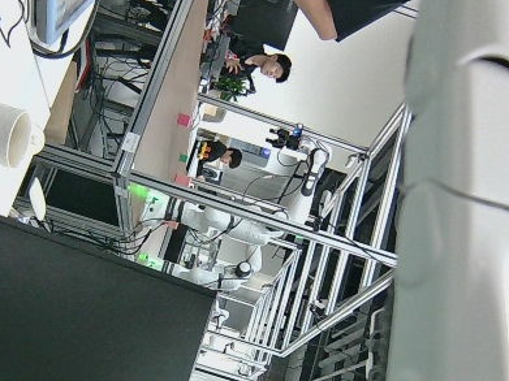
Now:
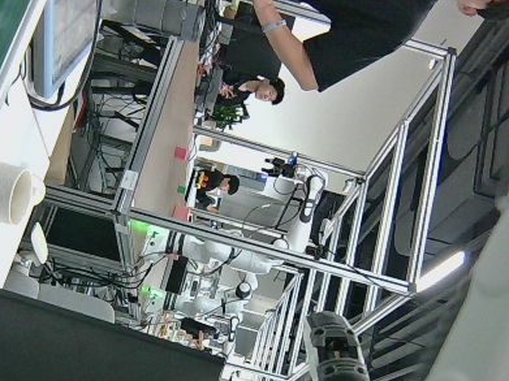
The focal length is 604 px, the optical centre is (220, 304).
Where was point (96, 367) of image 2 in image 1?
[89, 297]
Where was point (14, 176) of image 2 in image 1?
[13, 117]
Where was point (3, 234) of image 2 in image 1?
[0, 180]
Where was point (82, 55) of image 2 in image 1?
[87, 3]
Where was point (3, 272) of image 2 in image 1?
out of view
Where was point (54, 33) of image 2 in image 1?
out of view
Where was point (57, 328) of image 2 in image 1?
[51, 255]
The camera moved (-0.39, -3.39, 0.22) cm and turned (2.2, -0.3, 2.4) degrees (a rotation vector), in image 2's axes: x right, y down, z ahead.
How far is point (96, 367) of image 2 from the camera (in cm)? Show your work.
Same point in image 1: (89, 297)
Lens distortion: small
Without the rotation = (89, 297) rotated by (-2.2, 0.3, -2.4) degrees = (93, 326)
Shift in y = 326 - 367 = -41 px
Pixels from centre = 326 - 304 = 22 px
Depth = (focal length × move down - pixels from centre × move ahead) / shift = (604 × (-3.39) - 22 × 0.22) / (-41) = (-2047.56 - 4.84) / (-41) = -2052.4 / (-41) = 50.1 cm
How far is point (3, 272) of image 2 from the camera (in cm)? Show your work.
Same point in image 1: out of view, so can't triangulate
Estimated depth ≈ 111.4 cm
